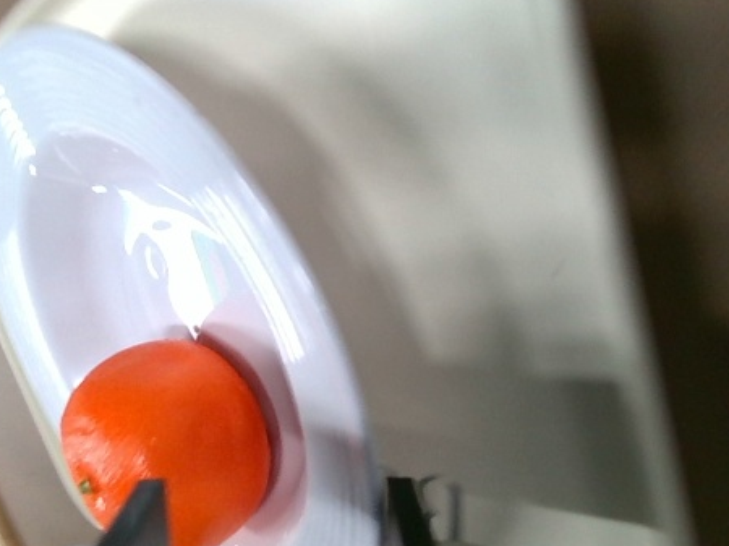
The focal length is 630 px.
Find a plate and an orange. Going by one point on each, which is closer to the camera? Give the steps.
Plate: pixel (127, 232), depth ≈ 22.3 cm
Orange: pixel (167, 412), depth ≈ 18.6 cm
Compare the depths: 18.6 < 22.3
Closer to the camera: orange
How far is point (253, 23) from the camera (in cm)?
16.6
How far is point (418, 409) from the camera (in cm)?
17.6
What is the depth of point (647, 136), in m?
0.114
